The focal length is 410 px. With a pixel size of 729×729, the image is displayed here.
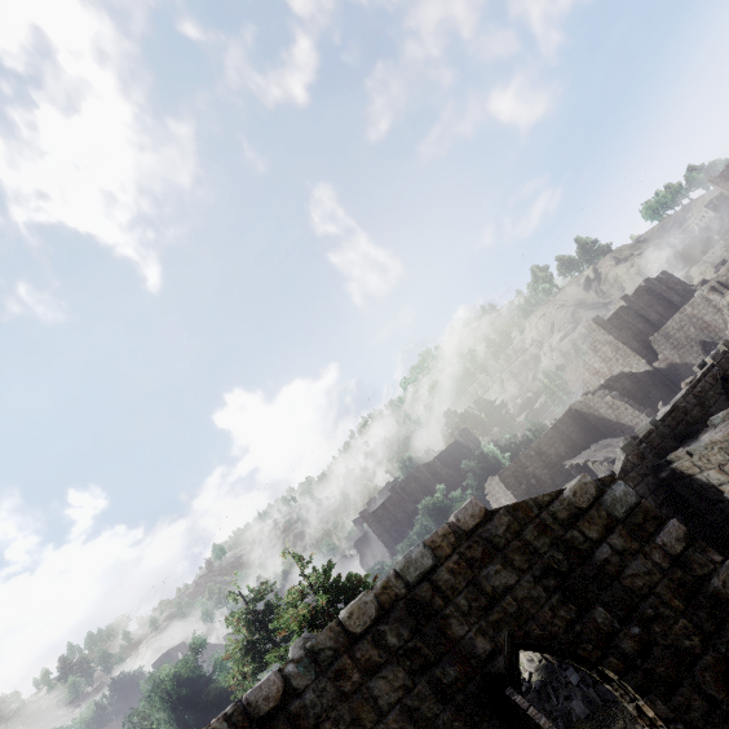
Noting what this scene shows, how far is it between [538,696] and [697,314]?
31.6 m

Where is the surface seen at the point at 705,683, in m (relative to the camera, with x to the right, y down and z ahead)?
(4.97, 4.67, 5.89)

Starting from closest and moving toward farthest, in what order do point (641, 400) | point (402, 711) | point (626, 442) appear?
point (402, 711) → point (626, 442) → point (641, 400)

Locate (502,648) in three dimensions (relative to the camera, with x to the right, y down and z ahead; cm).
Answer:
(209, 431, 611)

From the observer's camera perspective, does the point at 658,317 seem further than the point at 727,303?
Yes

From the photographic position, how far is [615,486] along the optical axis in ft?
23.9

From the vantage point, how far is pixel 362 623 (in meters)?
6.24

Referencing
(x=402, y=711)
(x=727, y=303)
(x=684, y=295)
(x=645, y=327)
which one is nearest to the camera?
(x=402, y=711)

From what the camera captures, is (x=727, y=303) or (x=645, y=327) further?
(x=645, y=327)

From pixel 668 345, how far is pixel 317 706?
42410mm

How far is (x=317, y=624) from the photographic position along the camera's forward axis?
477 inches

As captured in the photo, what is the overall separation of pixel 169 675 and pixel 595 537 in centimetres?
3805

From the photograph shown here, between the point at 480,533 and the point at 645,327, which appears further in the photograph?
the point at 645,327

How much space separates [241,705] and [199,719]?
34.8 metres

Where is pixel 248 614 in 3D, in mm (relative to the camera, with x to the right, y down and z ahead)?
(-5874, 12786, 20490)

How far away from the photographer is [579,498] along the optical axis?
23.5 ft

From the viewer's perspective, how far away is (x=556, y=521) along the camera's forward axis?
276 inches

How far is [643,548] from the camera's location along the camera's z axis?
6.80m

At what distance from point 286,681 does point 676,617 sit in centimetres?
606

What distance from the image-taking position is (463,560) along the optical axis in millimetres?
6723

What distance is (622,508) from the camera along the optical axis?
23.2 ft

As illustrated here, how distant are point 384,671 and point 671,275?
63244 millimetres

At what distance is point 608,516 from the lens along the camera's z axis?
7061 millimetres
